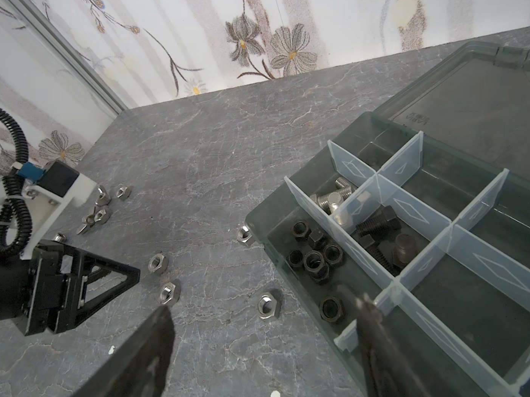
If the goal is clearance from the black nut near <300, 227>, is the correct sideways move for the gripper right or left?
left
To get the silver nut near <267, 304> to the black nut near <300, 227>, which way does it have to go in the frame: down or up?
up
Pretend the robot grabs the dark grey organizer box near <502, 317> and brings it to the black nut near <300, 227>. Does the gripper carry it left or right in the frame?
left
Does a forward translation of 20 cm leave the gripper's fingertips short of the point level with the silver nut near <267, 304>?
no
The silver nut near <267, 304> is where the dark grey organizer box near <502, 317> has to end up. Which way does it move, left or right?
left
